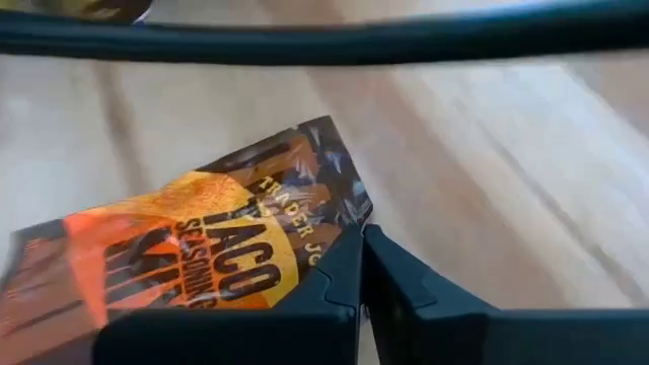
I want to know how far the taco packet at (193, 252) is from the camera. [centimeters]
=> 10.8
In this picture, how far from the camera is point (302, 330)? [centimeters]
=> 3.5
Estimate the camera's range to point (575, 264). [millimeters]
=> 101
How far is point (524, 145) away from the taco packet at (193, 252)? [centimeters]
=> 12.1
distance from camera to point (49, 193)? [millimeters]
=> 138
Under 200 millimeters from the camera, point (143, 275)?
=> Yes.
